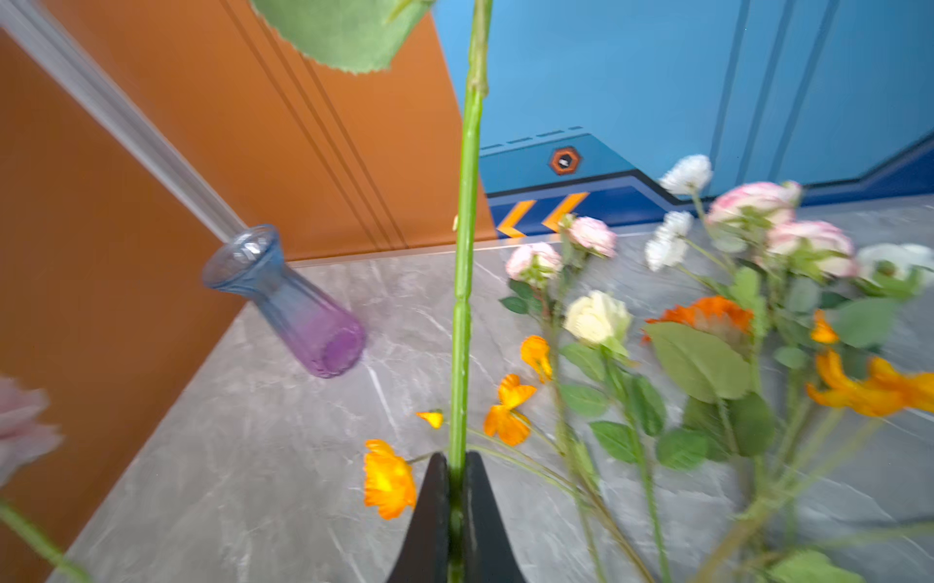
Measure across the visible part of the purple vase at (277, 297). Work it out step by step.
Physical size ≈ 23.2 cm
Opposite edges: (228, 243), (343, 371)
Size in the image = √((343 - 228)² + (371 - 243)²) = 172 px
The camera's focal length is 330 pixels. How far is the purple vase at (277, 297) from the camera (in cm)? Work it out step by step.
Distance = focal length · physical size / size in the image = 330 · 23.2 / 172 = 44.5 cm
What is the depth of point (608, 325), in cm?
37.7
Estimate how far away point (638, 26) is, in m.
0.364
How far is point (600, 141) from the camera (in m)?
0.461
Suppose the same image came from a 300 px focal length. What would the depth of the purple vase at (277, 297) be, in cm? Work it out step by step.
Distance = focal length · physical size / size in the image = 300 · 23.2 / 172 = 40.5 cm
